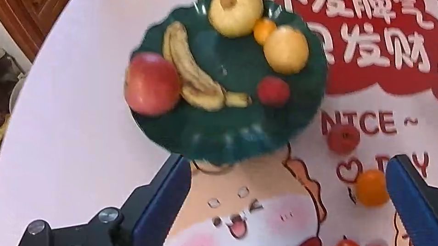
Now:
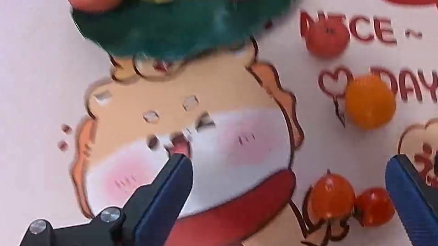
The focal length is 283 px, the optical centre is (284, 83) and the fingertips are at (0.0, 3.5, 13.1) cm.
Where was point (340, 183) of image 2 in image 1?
[352, 245]
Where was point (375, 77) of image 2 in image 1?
[379, 166]
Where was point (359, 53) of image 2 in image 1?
[367, 144]
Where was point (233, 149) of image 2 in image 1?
[277, 224]
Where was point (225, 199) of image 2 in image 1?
out of view
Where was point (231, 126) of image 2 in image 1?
[275, 208]
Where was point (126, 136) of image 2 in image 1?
[195, 217]
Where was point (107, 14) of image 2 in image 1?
[163, 116]
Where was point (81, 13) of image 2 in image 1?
[140, 115]
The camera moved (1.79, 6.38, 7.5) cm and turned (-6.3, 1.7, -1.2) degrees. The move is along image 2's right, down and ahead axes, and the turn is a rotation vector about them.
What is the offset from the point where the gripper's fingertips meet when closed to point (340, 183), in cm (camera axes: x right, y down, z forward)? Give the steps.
Same point in image 1: (352, 245)
Lens distortion: too large to triangulate
Depth: about 16.7 cm
Right of the camera: about 3.5 cm
Down from the camera: about 6.3 cm
Offset = (right, down, depth) - fingertips = (3.5, 6.3, 16.7) - (0.0, 3.5, 13.1) = (3.5, 2.8, 3.6) cm
Would closing now pinch that exact spot? no
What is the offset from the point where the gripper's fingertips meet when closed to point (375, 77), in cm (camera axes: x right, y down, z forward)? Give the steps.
Same point in image 1: (379, 166)
Lens distortion: too large to triangulate
Depth: about 19.0 cm
Right of the camera: about 6.3 cm
Down from the camera: about -0.4 cm
Offset = (right, down, depth) - fingertips = (6.3, -0.4, 19.0) - (0.0, 3.5, 13.1) = (6.3, -3.9, 5.9) cm
Would closing now pinch that exact spot? no
